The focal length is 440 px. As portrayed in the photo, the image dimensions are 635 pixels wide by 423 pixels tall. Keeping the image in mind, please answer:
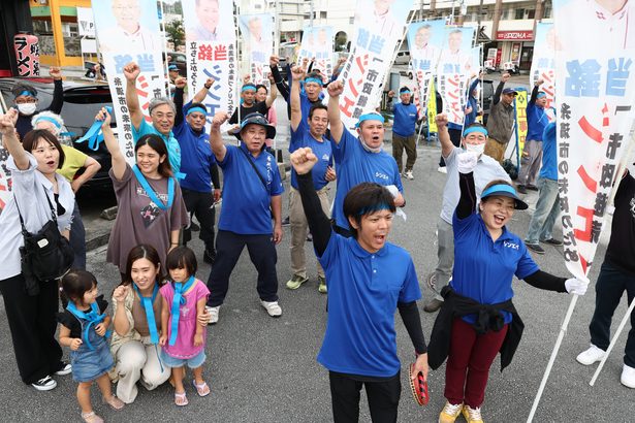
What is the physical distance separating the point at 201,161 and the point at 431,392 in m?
3.11

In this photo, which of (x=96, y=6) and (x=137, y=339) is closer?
(x=137, y=339)

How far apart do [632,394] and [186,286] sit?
3322 mm

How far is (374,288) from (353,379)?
18.4 inches

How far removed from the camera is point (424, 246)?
5918mm

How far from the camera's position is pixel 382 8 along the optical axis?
459 centimetres

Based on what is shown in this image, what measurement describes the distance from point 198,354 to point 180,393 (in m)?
0.28

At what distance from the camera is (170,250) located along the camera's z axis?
10.8 ft

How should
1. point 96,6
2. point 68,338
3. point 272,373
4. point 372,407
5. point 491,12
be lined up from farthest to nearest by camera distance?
point 491,12
point 96,6
point 272,373
point 68,338
point 372,407

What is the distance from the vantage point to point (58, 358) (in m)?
3.19

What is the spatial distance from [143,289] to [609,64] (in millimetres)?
3054

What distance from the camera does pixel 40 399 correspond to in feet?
9.70

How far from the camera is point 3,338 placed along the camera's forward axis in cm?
354

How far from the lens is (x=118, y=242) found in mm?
3225

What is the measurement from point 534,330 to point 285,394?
7.90ft

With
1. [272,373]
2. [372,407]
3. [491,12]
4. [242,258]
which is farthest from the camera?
[491,12]

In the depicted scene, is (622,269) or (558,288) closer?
(558,288)

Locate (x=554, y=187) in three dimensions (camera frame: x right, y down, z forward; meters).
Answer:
(3.06, -0.31, 5.73)

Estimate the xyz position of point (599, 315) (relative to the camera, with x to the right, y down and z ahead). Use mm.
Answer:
(2264, 833, 3564)

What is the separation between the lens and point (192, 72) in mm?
5703

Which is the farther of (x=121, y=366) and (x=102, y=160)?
(x=102, y=160)

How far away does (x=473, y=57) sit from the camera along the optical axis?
10.3 meters

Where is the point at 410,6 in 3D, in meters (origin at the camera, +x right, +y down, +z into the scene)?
(0.95, -2.10, 4.55)
